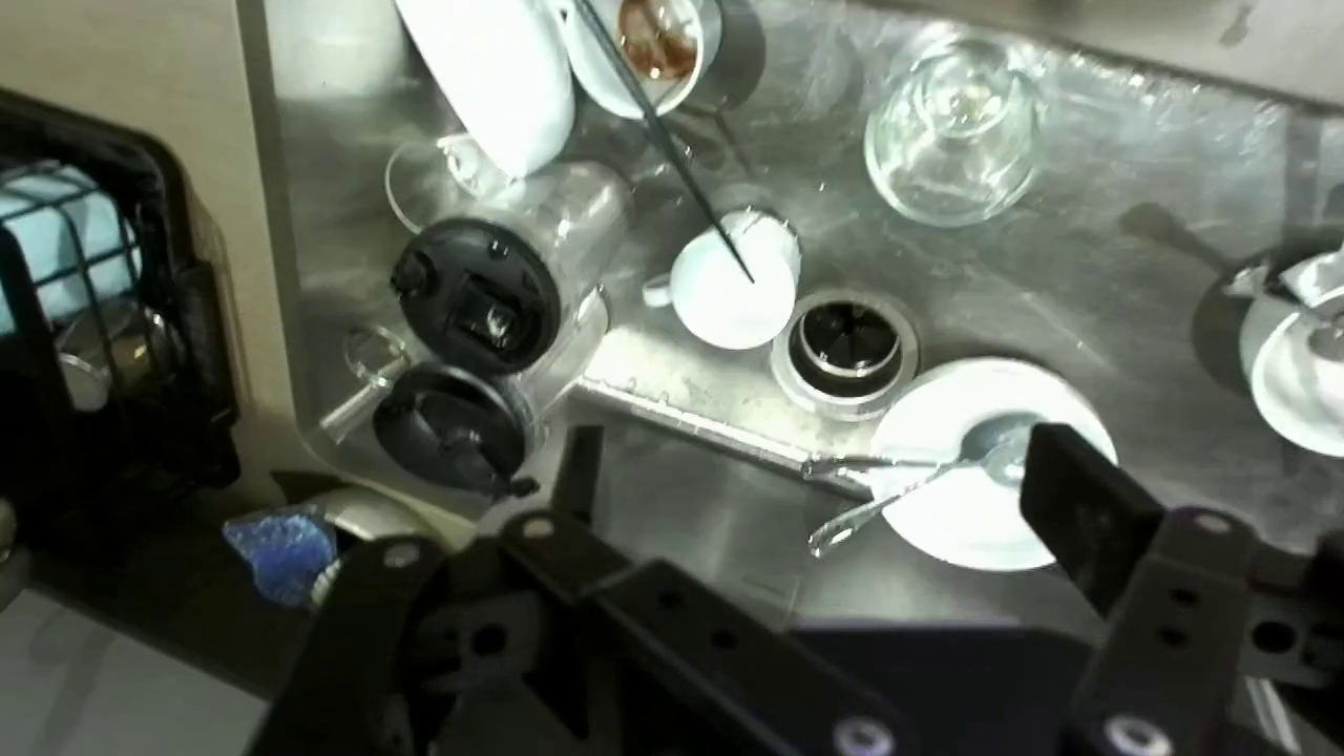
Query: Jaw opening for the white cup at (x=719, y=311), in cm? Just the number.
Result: 9.0
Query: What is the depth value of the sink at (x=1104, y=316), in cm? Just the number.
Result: 54.5
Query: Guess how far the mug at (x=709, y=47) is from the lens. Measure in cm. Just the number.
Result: 50.4
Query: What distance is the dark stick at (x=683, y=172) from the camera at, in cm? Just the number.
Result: 55.9
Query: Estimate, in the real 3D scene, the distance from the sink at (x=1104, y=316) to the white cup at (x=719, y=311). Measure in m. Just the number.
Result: 0.271
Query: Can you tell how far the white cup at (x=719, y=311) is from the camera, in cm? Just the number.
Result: 55.6
